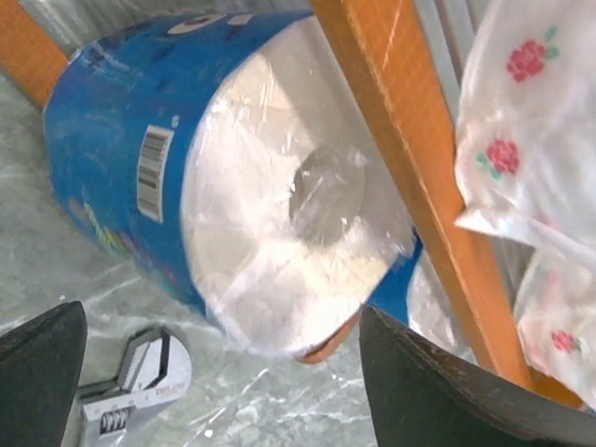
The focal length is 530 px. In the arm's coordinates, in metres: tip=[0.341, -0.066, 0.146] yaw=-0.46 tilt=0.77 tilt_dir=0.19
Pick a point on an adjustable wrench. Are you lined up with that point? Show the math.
Adjustable wrench: at (122, 401)
Where the gripper would land, going straight down: (204, 304)
Offset right in the picture ≈ 0.017 m (measured in the arm's xy plane; from this camera angle, the point appears left of the landing spot)
Offset up in the picture ≈ -0.126 m
Picture right, in the arm's axes = (cos(yaw), sin(yaw)) = (cos(-0.46), sin(-0.46)) = (0.896, -0.444)
Picture up, in the arm's axes = (-sin(yaw), cos(yaw)) = (0.444, 0.896)
Move = offset right × picture right + offset up × picture up = 0.017 × (0.896, -0.444) + (-0.126) × (0.444, 0.896) = (-0.041, -0.120) m
New position = tip + move = (0.341, -0.066) + (-0.041, -0.120) = (0.300, -0.186) m
Length of the move = √((-0.041)² + (-0.120)²) = 0.127 m
Lined up (within 0.02 m)? 0.127 ≥ 0.02, so no
